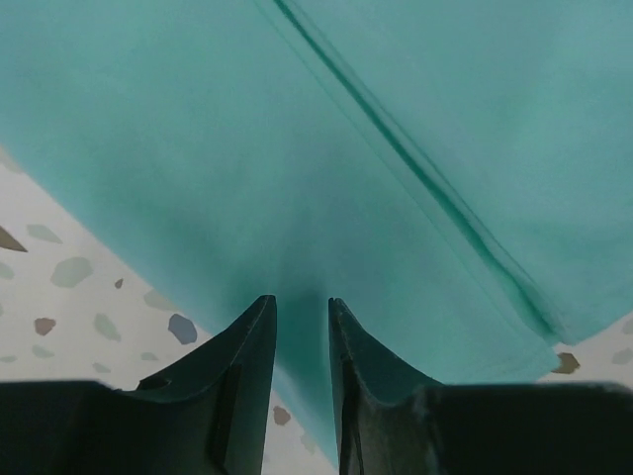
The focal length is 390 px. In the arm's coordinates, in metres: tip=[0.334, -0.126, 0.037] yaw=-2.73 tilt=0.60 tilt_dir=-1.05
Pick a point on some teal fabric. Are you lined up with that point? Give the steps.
Teal fabric: pixel (418, 162)
Where the gripper would land, going straight down: (306, 286)
Gap right in the image ≈ 0.046 m
Gap up in the image ≈ 0.053 m
Image right, in the arm's axes = (cos(yaw), sin(yaw)) = (cos(-2.73), sin(-2.73)) = (-0.916, -0.400)
Image up, in the arm's axes = (-sin(yaw), cos(yaw)) = (0.400, -0.916)
Move = gap right × image right + gap up × image up = 0.046 × (-0.916, -0.400) + 0.053 × (0.400, -0.916) = (-0.021, -0.067) m
Target = tip + move = (0.334, -0.126) + (-0.021, -0.067) = (0.313, -0.193) m
Distance to move = √((-0.021)² + (-0.067)²) = 0.070 m
Lined up (within 0.02 m)? 0.070 ≥ 0.02, so no
